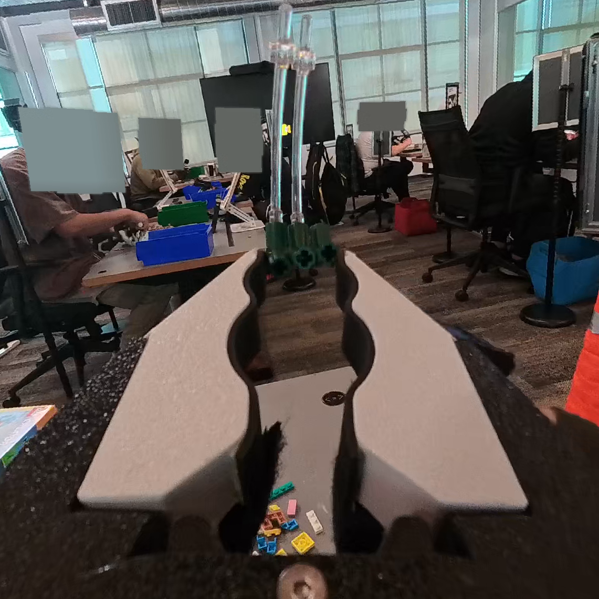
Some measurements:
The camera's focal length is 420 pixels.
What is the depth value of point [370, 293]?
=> 110 millimetres.
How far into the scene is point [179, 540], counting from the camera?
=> 58 millimetres.
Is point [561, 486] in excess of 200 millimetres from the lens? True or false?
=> False.
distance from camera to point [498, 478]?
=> 67 millimetres.
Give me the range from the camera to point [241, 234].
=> 2026 millimetres.
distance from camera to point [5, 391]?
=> 2222 millimetres.
